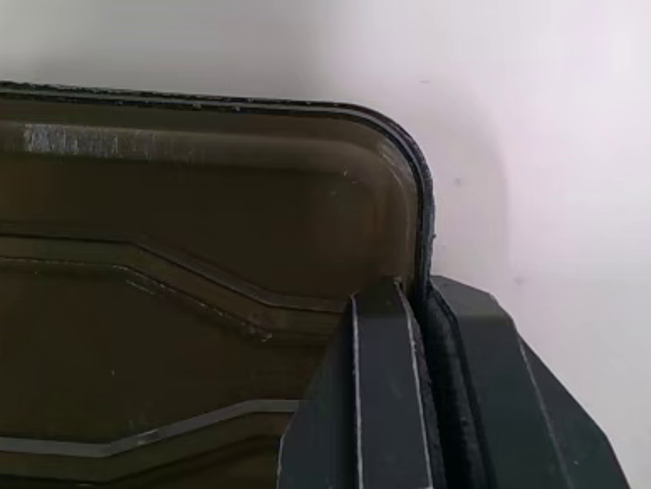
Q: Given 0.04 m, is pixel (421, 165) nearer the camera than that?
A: no
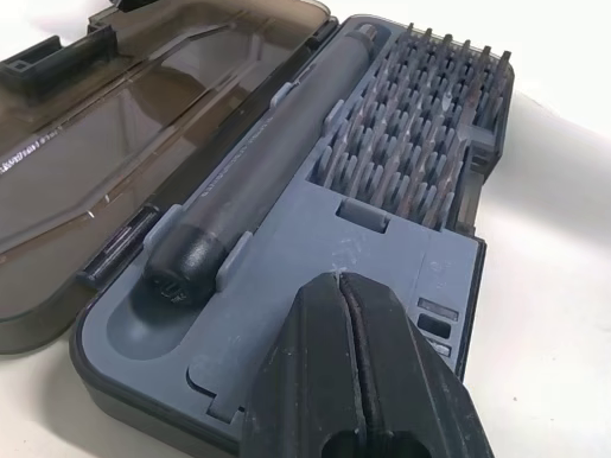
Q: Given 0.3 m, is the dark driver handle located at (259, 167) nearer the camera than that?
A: yes
